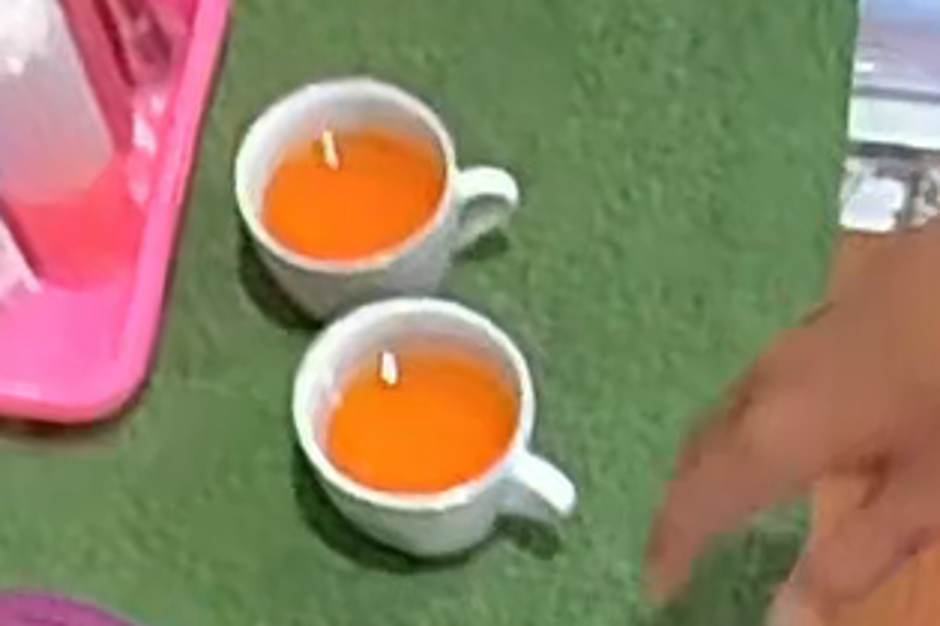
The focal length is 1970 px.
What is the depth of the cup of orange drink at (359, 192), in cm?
75.8
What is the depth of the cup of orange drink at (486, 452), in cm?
71.7
